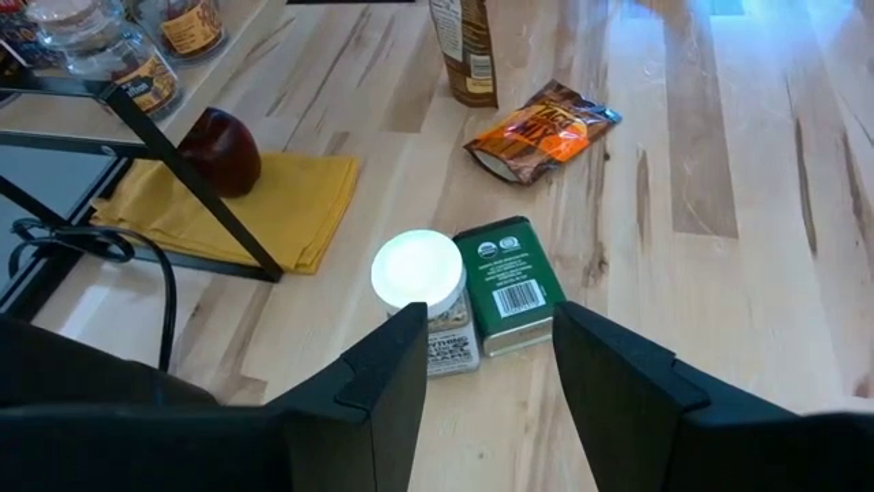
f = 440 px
fingertip distance (the yellow cloth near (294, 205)) - 31.2 centimetres
the dark red apple lateral side relative to the gripper - Left
Up/down to aim the fingers at the dark red apple (camera frame) - Up
the green rectangular tin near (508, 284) vs the orange-brown foil packet gripper proximity - The green rectangular tin
